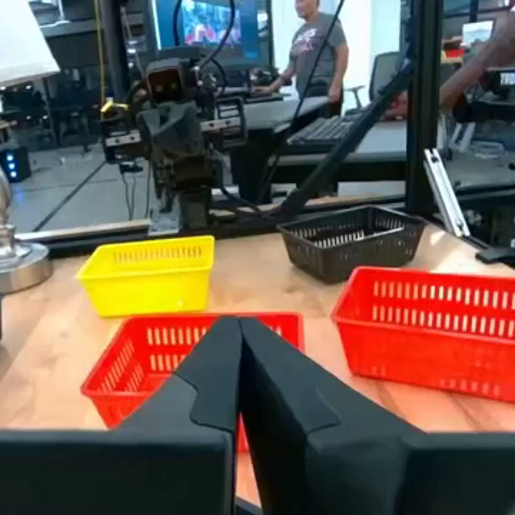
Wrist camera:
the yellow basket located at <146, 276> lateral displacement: Left 6cm.
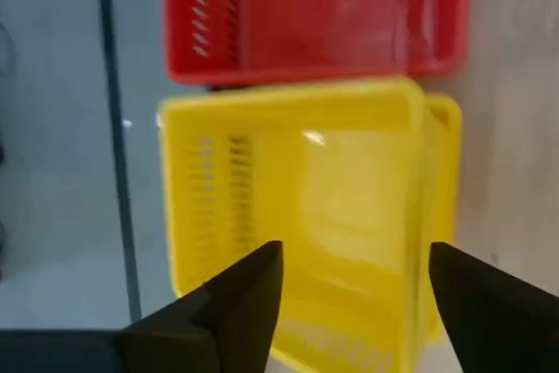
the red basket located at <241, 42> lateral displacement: Left 7cm.
